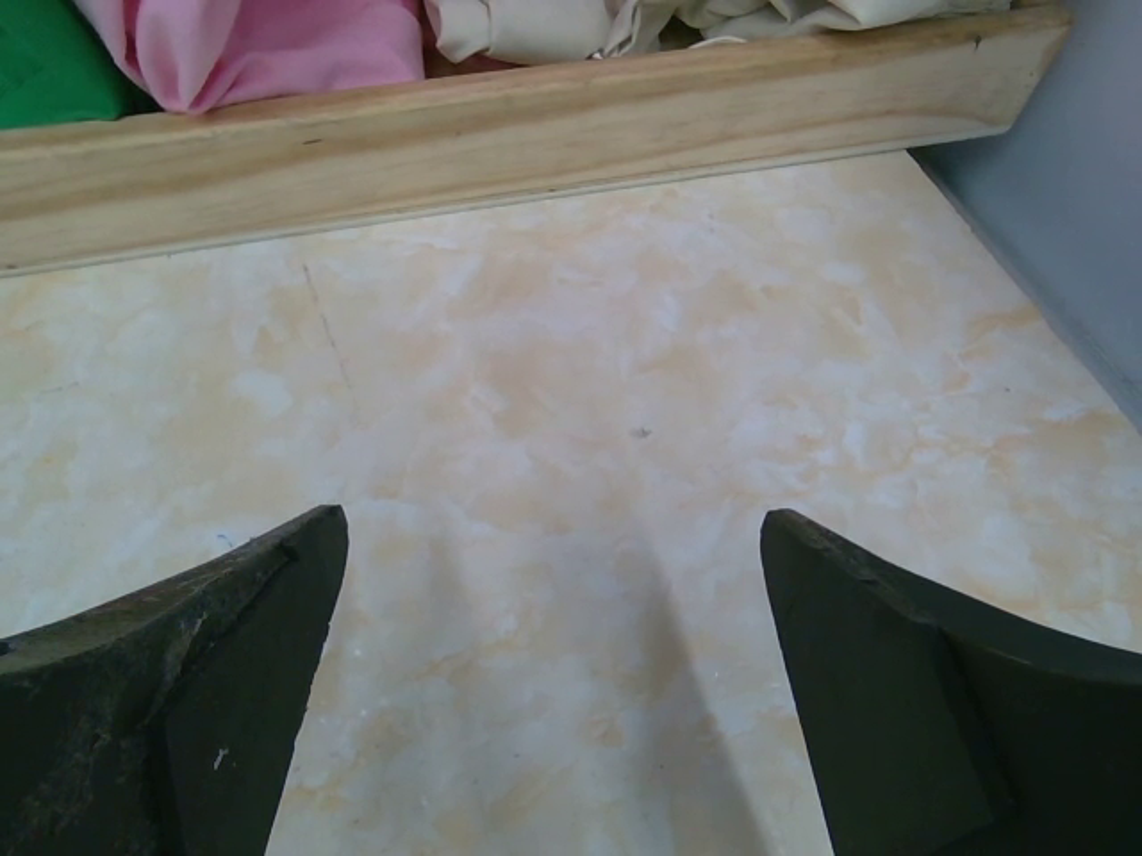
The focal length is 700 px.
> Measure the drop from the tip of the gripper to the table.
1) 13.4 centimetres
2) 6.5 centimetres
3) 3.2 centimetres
2) 6.5 centimetres
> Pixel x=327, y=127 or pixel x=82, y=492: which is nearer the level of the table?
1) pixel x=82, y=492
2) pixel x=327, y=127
1) pixel x=82, y=492
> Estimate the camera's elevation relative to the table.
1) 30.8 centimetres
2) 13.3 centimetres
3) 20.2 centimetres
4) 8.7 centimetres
3) 20.2 centimetres
